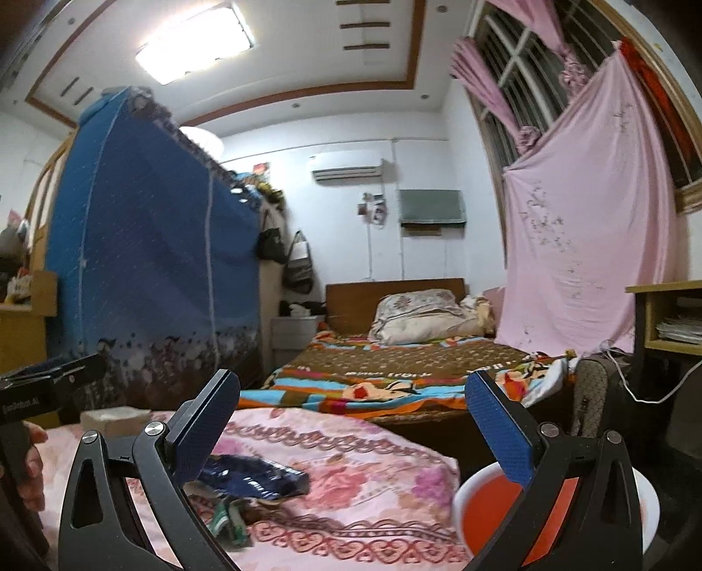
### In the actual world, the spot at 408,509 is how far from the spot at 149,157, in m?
1.310 m

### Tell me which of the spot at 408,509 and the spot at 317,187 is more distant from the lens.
The spot at 317,187

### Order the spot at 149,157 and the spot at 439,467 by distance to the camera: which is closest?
The spot at 439,467

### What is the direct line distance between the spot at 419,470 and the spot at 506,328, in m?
1.632 m

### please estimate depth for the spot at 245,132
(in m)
2.951 m

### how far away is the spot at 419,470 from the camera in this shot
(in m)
0.247 m

